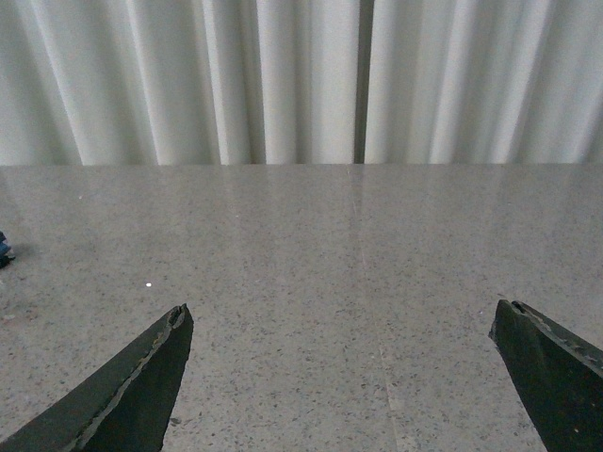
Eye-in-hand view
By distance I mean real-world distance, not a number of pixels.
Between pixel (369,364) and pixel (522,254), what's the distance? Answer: 23.8 cm.
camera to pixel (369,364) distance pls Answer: 28.3 cm.
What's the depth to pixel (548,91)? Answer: 62.5 cm.
